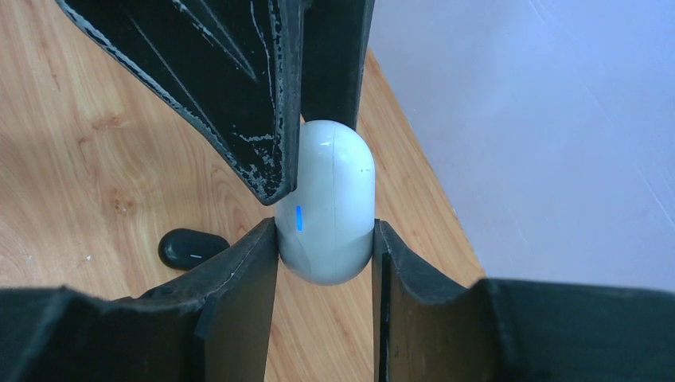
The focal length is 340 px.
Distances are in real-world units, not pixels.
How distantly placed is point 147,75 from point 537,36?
445 mm

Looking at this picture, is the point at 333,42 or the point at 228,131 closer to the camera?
the point at 228,131

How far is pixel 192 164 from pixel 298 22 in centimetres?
32.6

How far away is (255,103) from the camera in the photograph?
0.091 m

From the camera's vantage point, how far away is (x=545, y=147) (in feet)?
1.371

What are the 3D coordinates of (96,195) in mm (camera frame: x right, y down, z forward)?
(-224, 6, 320)

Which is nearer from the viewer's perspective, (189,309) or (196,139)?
(189,309)

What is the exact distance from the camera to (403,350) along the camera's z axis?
0.074 m

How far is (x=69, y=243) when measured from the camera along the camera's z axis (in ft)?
0.974

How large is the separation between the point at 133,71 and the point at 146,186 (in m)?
0.288

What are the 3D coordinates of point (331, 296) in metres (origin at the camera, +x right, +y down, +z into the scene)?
(-0.003, 0.124, 0.393)

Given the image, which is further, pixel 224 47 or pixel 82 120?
pixel 82 120

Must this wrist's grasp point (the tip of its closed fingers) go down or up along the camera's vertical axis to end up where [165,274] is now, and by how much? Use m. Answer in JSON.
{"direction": "down", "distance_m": 0.063}

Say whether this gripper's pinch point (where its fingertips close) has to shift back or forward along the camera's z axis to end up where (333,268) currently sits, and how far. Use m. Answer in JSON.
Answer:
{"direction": "back", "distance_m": 0.019}

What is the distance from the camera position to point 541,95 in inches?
16.03

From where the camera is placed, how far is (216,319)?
7.5 centimetres

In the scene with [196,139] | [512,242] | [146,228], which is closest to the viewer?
[146,228]

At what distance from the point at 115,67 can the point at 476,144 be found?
46.6 centimetres

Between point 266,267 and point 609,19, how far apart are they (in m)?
0.425

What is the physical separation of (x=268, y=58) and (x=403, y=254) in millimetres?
66

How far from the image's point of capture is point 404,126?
1.858 feet

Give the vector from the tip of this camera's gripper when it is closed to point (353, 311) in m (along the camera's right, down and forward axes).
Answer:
(0.028, 0.125, 0.249)

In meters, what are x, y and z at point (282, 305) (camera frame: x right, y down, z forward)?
(-0.055, 0.124, 0.364)

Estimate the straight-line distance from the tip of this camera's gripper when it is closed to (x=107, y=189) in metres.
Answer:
0.277

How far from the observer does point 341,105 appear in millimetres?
146

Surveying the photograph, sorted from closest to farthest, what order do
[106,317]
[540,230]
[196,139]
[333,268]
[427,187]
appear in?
[106,317], [333,268], [196,139], [540,230], [427,187]

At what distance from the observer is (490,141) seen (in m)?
0.470
